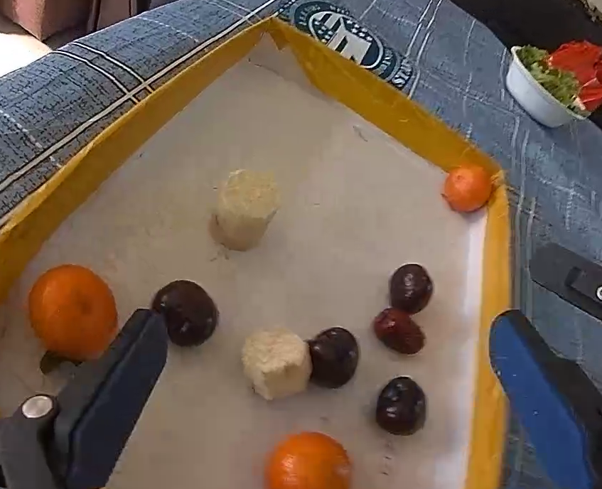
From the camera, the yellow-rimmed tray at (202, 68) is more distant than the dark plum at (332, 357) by 5.5 centimetres.
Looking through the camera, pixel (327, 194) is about 28.2 centimetres away.
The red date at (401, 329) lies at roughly 22.8 centimetres from the camera.
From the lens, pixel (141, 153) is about 22.6 centimetres away.
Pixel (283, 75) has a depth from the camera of 32.4 centimetres.
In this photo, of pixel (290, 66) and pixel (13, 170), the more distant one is pixel (290, 66).
